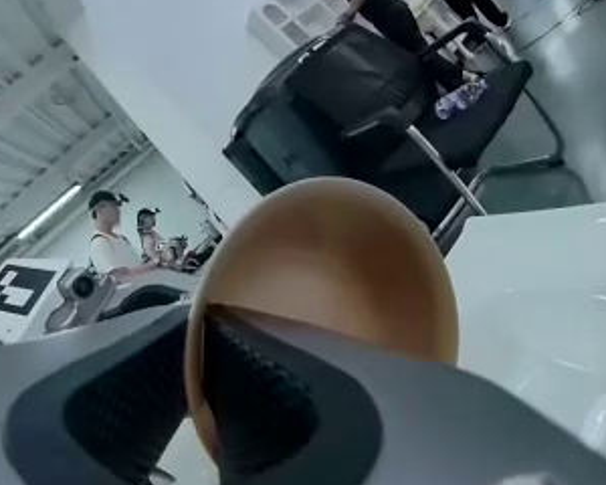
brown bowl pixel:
354,259
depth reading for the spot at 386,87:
1.162 meters
